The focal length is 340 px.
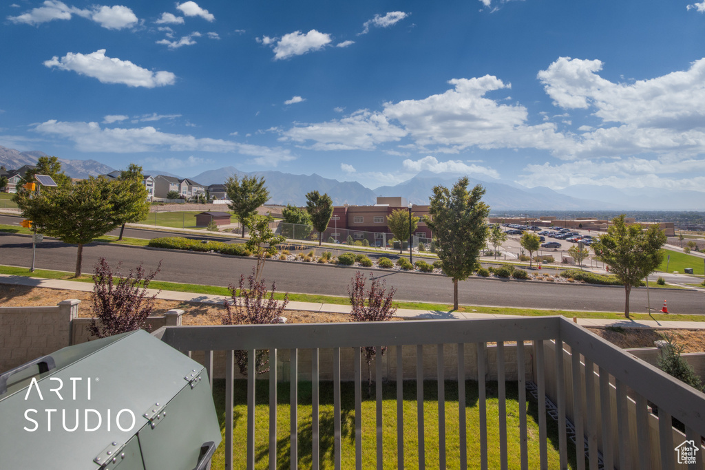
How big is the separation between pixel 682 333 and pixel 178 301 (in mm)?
19304

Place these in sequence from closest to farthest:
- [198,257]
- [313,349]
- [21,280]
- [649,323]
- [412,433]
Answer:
[313,349], [412,433], [21,280], [649,323], [198,257]

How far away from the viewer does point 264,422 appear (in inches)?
241

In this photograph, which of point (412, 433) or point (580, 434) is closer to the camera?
point (580, 434)

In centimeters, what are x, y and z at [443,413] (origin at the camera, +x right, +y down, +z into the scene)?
(65, 128, 244)

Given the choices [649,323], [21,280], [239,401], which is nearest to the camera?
[239,401]

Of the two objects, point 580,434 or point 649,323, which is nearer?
point 580,434

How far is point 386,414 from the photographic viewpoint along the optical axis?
22.4 ft

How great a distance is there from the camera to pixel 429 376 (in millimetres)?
8852

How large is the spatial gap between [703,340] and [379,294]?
1405cm

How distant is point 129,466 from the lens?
1255mm

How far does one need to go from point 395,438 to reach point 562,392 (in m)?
4.32

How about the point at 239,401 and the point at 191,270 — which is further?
the point at 191,270

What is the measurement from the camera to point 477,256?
1587 cm

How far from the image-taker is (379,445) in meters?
2.51

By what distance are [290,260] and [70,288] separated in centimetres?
1247

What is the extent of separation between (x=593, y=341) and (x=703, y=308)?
83.0 ft

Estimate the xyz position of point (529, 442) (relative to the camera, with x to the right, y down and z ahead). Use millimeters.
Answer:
(3291, 3847, 6320)

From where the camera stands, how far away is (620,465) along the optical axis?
2.13 meters

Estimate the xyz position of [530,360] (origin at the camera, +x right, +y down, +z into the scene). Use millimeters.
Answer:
(4680, 3313, 8953)

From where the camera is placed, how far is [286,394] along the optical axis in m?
7.60

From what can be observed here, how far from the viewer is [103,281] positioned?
7402 millimetres

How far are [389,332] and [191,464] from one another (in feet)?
4.61
